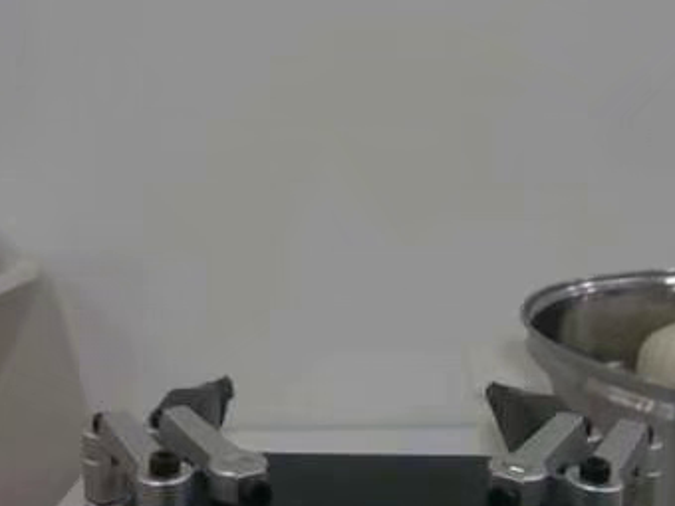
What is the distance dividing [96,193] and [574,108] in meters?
0.540

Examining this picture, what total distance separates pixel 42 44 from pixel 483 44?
1.596ft

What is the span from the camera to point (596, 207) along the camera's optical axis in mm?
711

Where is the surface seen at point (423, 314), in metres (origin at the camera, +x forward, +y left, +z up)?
(0.746, -0.098, -0.069)

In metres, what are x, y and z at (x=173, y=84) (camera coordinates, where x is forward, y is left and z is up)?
(0.717, 0.182, 0.187)

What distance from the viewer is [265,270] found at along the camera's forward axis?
2.456 ft

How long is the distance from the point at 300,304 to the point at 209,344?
0.390 feet

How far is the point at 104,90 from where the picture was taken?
724 millimetres

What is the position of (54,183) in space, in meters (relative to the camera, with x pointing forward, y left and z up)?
(0.747, 0.326, 0.080)

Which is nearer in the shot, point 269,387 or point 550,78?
point 550,78

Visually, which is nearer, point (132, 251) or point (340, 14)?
point (340, 14)

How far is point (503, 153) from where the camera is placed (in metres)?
0.708

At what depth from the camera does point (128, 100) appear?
724mm

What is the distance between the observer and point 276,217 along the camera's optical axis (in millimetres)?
737

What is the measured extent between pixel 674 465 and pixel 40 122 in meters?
0.702

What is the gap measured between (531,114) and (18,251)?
60.6 centimetres

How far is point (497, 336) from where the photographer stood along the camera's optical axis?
74.5 centimetres

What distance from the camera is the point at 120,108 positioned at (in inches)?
28.58

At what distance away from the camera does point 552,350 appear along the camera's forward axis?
354 mm

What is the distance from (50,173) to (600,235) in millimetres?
624
